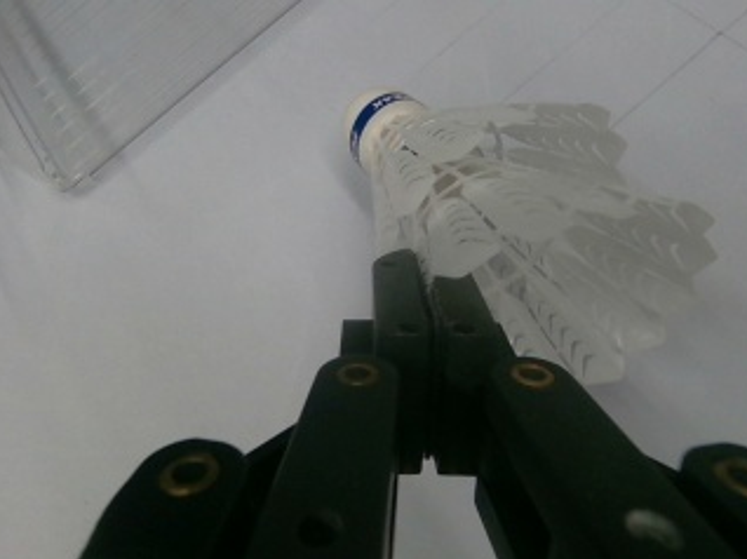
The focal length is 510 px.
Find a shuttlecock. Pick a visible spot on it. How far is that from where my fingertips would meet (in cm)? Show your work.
Where the fingertips would meet: at (415, 321), depth ≈ 11.2 cm
Shuttlecock: at (501, 198), depth ≈ 11.4 cm
Forward = object depth − fingertip depth = 11.4 − 11.2 = 0.2 cm
Right of the fingertips ≈ 2.0 cm
Down from the fingertips ≈ -2.7 cm
Total distance = √(forward² + right² + down²) = √(0.2² + 2.0² + (-2.7)²) = 3.4 cm
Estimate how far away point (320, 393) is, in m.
0.070
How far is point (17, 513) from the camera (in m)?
0.168
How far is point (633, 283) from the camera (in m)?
0.124
